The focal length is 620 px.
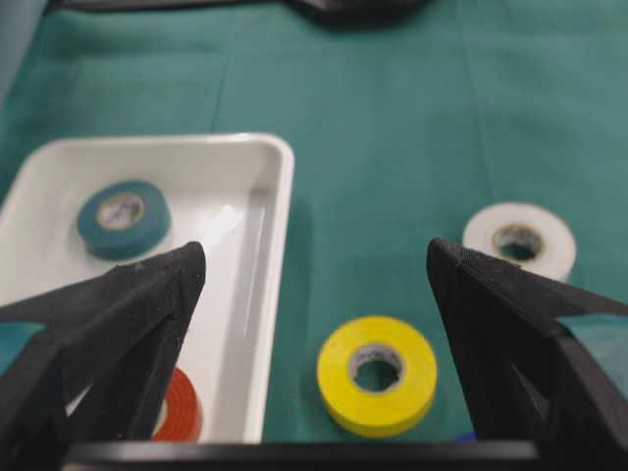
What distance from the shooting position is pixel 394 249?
468 millimetres

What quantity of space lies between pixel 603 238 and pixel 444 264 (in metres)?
0.361

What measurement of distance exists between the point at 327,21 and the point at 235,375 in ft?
1.342

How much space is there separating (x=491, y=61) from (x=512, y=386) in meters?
0.524

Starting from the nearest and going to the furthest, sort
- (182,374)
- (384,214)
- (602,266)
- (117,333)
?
(117,333)
(182,374)
(602,266)
(384,214)

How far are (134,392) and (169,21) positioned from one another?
2.080ft

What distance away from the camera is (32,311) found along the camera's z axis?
0.108 meters

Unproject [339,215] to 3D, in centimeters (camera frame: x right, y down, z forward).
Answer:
(2.7, -1.2, 49.5)

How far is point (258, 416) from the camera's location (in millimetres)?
352

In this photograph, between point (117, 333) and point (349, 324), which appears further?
point (349, 324)

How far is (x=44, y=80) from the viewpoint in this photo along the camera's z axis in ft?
2.125

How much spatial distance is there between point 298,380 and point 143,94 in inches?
13.68

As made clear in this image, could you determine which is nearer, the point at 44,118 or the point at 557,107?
the point at 557,107

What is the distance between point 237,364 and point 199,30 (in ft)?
1.333

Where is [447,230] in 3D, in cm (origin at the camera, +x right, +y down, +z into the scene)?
(10.9, -0.1, 47.5)

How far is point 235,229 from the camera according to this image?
49.5 cm

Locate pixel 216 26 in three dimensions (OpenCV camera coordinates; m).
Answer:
(-0.096, -0.222, 0.678)

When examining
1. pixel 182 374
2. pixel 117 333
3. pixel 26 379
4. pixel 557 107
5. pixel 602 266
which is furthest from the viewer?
pixel 557 107

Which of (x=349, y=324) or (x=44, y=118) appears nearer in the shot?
(x=349, y=324)

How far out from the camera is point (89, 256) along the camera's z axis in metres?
0.490

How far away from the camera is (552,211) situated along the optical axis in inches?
18.74

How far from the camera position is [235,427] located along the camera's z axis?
0.389 metres

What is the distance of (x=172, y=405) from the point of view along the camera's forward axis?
15.04 inches
